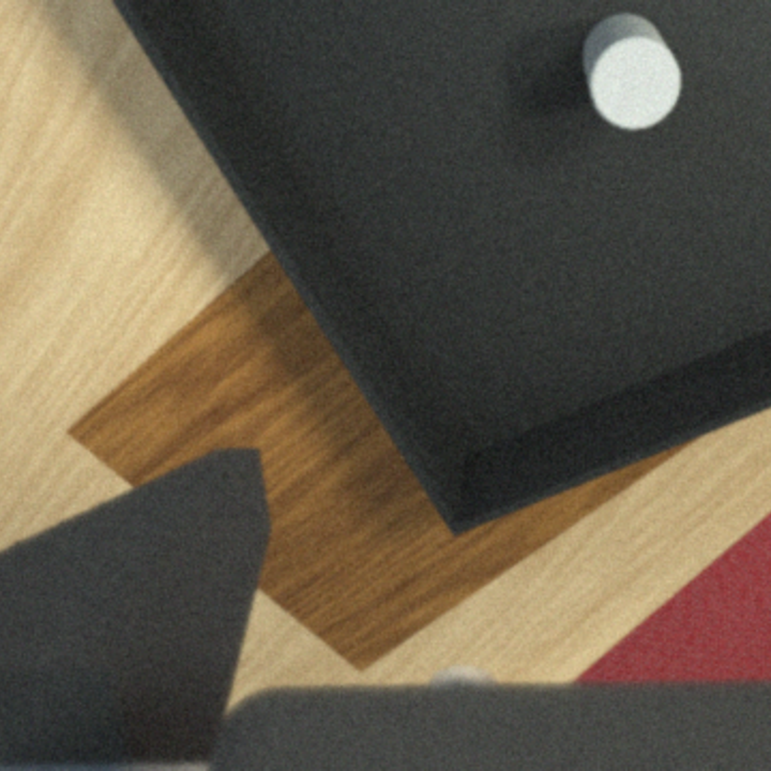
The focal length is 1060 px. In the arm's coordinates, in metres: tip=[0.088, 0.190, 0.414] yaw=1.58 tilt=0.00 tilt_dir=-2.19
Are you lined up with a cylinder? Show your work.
Cylinder: pixel (630, 71)
Going straight down, the gripper lands at: (560, 17)
Gap right in the image ≈ 0.024 m
Gap up in the image ≈ -0.009 m
Image right, in the arm's axes = (cos(yaw), sin(yaw)) = (cos(1.58), sin(1.58)) = (-0.009, 1.000)
Image up, in the arm's axes = (-sin(yaw), cos(yaw)) = (-1.000, -0.009)
Move = gap right × image right + gap up × image up = 0.024 × (-0.009, 1.000) + (-0.009) × (-1.000, -0.009) = (0.009, 0.024) m
Target = tip + move = (0.088, 0.190) + (0.009, 0.024) = (0.097, 0.214) m
Length of the move = √(0.009² + 0.024²) = 0.026 m
Lined up (within 0.02 m)? 0.026 ≥ 0.02, so no
